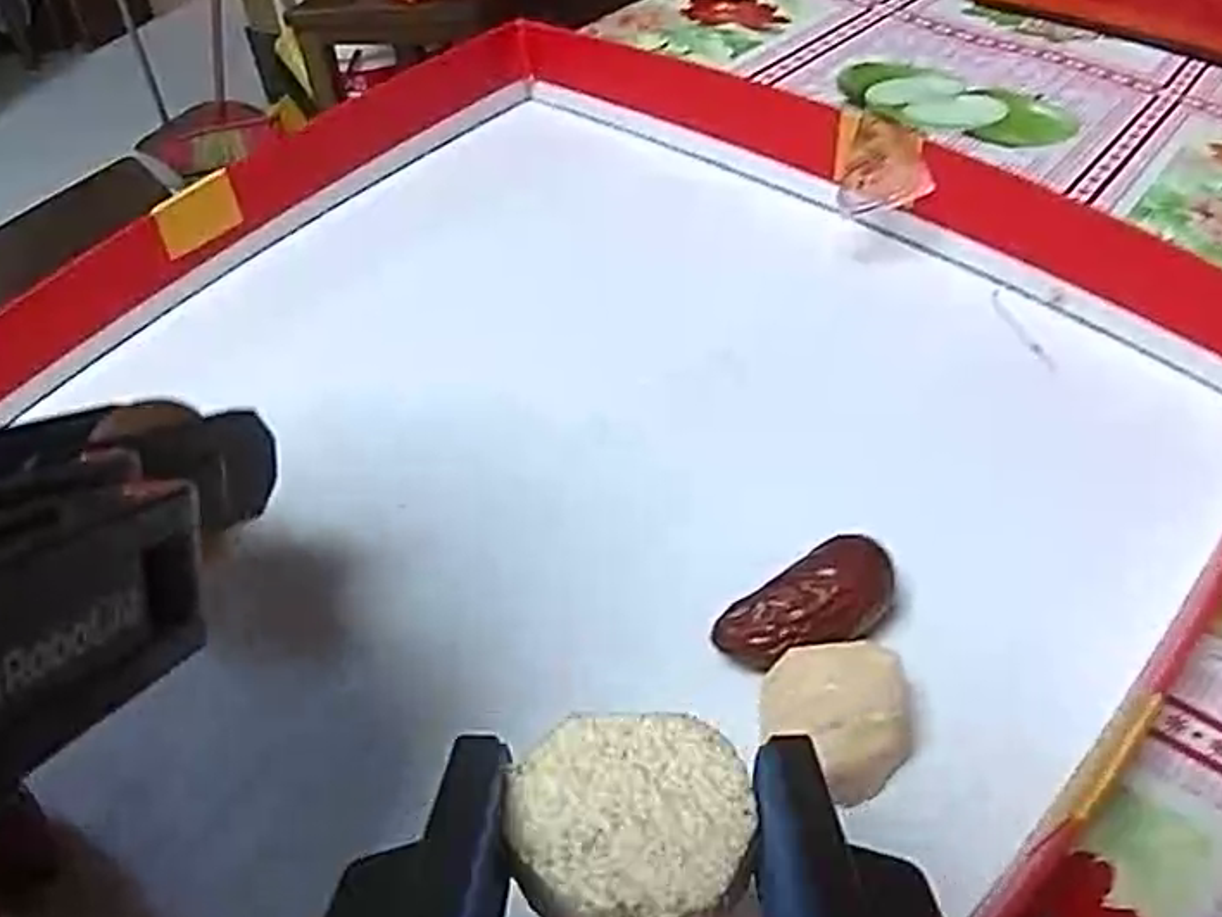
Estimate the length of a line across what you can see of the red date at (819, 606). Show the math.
Real size ≈ 3.1 cm
Endpoints: (736, 664), (891, 558)
Size in the image = √((891 - 736)² + (664 - 558)²) = 188 px
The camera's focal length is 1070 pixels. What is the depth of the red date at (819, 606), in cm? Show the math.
Distance from the camera = focal length × real size / size in the image = 1070 × 3.1 / 188 = 17.6 cm
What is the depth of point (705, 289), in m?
0.26
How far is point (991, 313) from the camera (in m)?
0.24
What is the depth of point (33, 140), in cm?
257.7
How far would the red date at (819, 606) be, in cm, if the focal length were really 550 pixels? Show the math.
Distance from the camera = focal length × real size / size in the image = 550 × 3.1 / 188 = 9.1 cm
